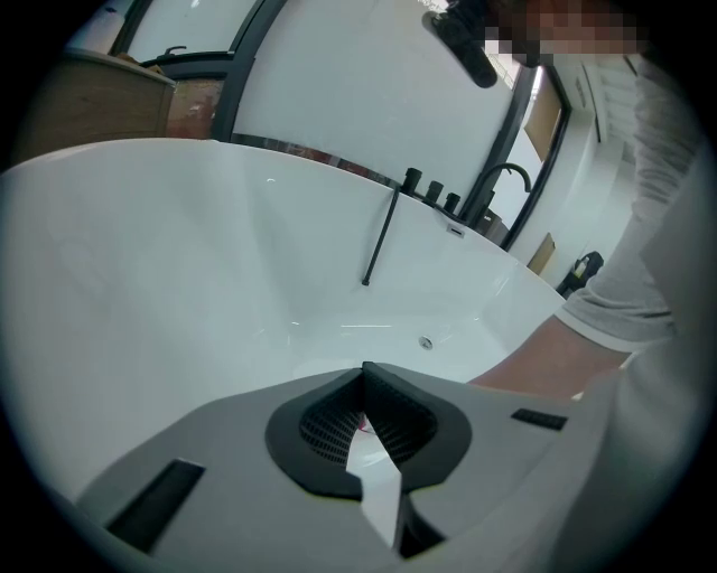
> Tell me the distance from the camera to point (327,149). Tell me briefly.
Roughly 58.5 centimetres from the viewpoint.
> Can you tell how far point (252,332) is from the camera? Answer in a sentence.
The depth is 33.2 centimetres.
> Ranking point (431,174) and point (254,345) by distance from the camera, which comes out farther? Tell me briefly.
Point (431,174), I'd say.
> So which is further, point (244,303) or point (407,300)? Answer in a sentence.
That's point (407,300).
> how far away is point (254,345) from point (381,338)
Answer in a sentence.
That's roughly 37.9 centimetres.
> I'd like the distance from the camera to point (381,338). Answer in a sentence.
It's roughly 54.9 centimetres from the lens.
> How far does point (407,300) sit from point (252,332)? Tell me briefly.
About 46.9 centimetres apart.
> Distance, point (244,303) to point (327,149)? Tell me briefly.
Straight line: 67.9 centimetres.
